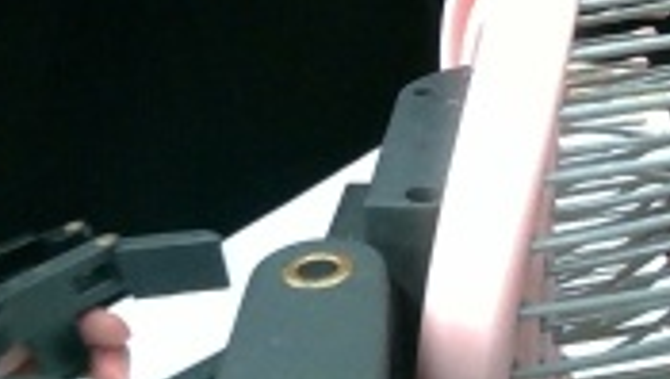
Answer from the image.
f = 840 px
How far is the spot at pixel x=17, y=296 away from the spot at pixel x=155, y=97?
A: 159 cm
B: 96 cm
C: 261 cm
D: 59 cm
B: 96 cm

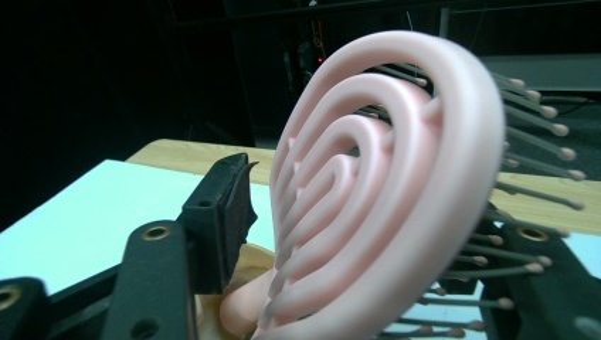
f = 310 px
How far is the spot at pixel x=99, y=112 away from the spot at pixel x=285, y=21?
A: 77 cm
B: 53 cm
A: 77 cm

